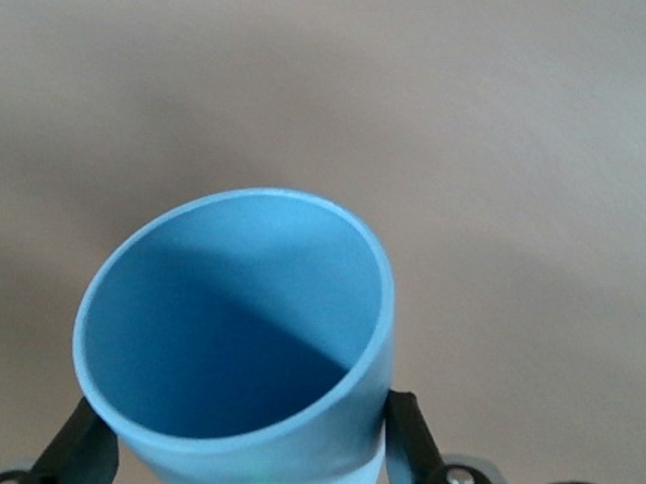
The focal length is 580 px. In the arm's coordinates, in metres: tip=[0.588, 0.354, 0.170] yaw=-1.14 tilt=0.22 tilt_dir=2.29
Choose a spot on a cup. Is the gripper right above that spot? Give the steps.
Cup: at (242, 355)
Where the gripper would land: (250, 412)
Offset right in the picture ≈ -0.009 m
Offset up in the picture ≈ 0.005 m
Picture right, in the arm's axes = (cos(yaw), sin(yaw)) = (cos(-1.14), sin(-1.14)) = (0.418, -0.909)
Picture up, in the arm's axes = (-sin(yaw), cos(yaw)) = (0.909, 0.418)
Move = offset right × picture right + offset up × picture up = -0.009 × (0.418, -0.909) + 0.005 × (0.909, 0.418) = (0.001, 0.010) m
Goal = tip + move = (0.588, 0.354) + (0.001, 0.010) = (0.589, 0.364) m
Length of the move = √(0.001² + 0.010²) = 0.010 m
Lined up (within 0.02 m)? 0.010 < 0.02, so yes
